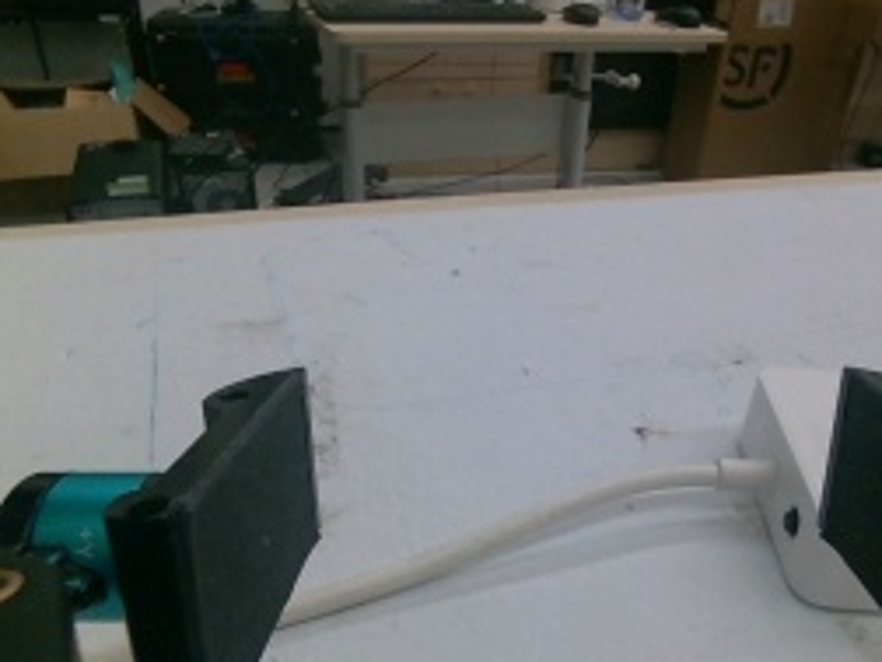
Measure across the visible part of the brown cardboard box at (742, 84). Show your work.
Actual span: about 60.9 cm
Endpoints: (680, 84), (852, 84)
Apparent span = 852 - 680 = 172 px
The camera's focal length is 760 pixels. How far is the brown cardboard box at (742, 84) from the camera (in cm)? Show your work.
Distance from the camera = focal length * actual span / apparent span = 760 * 60.9 / 172 = 269.1 cm
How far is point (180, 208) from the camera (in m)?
1.525
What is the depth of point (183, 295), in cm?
35.8
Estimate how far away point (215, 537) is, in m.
0.075
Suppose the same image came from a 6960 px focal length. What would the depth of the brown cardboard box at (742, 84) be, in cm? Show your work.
Distance from the camera = focal length * actual span / apparent span = 6960 * 60.9 / 172 = 2464.3 cm
